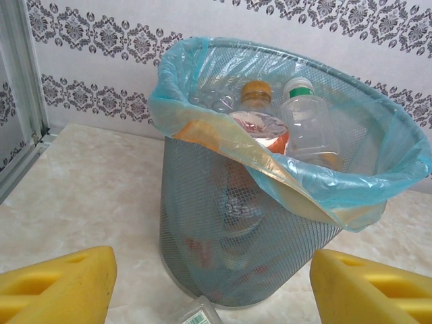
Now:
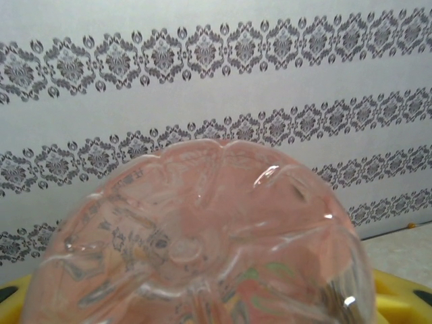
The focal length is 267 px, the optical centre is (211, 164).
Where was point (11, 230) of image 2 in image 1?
[118, 19]
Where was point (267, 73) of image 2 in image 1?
out of view
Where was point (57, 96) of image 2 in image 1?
out of view
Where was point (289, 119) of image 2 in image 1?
[405, 17]
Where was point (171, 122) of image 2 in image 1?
out of view
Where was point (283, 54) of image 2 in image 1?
out of view
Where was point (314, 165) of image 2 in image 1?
[396, 84]
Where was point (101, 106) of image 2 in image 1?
out of view
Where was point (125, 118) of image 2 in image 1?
out of view
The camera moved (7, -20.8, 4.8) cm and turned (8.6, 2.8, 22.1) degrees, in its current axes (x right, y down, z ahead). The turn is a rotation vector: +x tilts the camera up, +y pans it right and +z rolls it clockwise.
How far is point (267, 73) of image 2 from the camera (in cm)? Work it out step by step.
Same point in image 1: out of view, so can't triangulate
Estimated depth ≈ 41.2 cm
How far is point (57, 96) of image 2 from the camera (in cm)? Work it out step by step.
Same point in image 1: out of view, so can't triangulate
Estimated depth ≈ 35.1 cm
